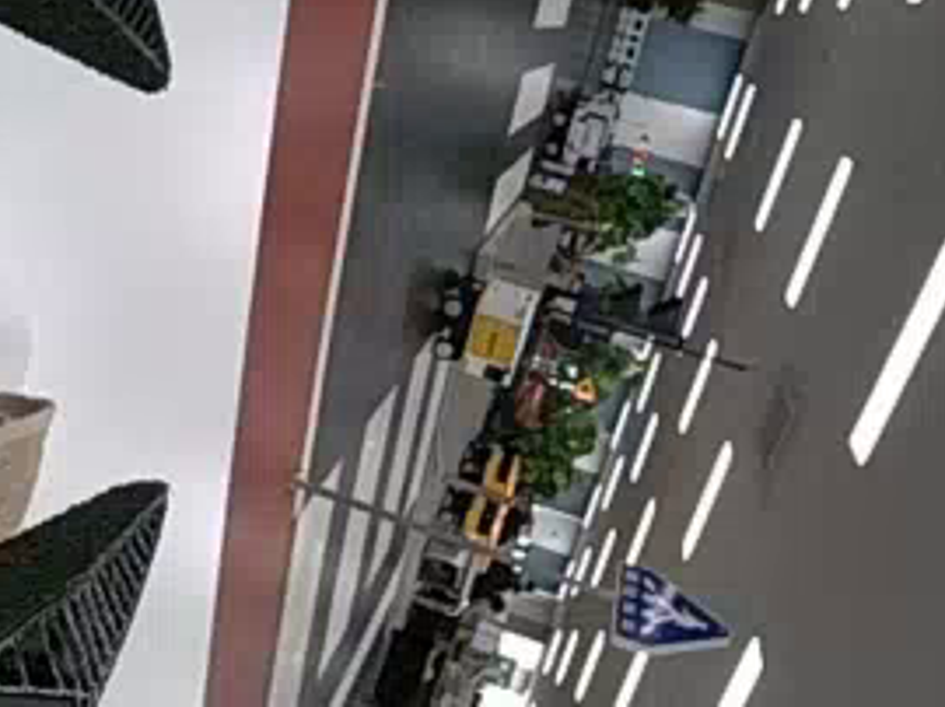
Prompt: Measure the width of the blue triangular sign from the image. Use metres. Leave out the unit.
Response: 0.36

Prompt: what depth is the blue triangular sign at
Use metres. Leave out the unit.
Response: 2.81

